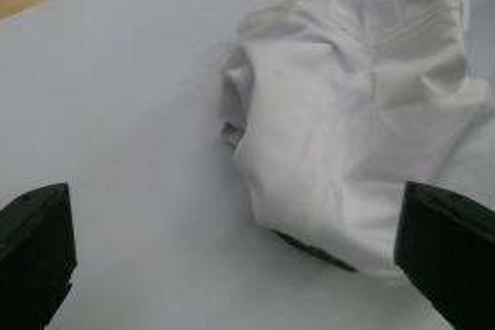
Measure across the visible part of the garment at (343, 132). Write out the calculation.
Real size ≈ 10.9 cm
Endpoints: (235, 155), (494, 102)
Size in the image = √((494 − 235)² + (155 − 102)²) = 264 px
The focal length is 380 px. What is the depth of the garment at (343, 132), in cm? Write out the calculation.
Distance from the camera = focal length × real size ÷ size in the image = 380 × 10.9 ÷ 264 = 15.7 cm
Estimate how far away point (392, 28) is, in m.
0.179
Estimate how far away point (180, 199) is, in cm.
23.7
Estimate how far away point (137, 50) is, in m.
0.319
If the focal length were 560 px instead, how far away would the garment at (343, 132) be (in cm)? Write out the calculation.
Distance from the camera = focal length × real size ÷ size in the image = 560 × 10.9 ÷ 264 = 23.1 cm
